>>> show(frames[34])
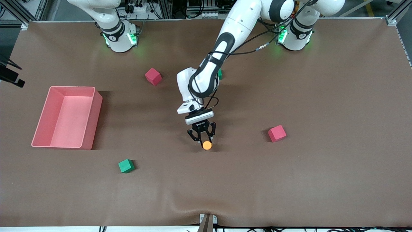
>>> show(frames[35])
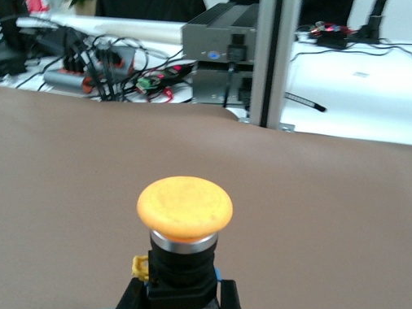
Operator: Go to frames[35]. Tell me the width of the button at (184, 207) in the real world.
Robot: about 37 millimeters
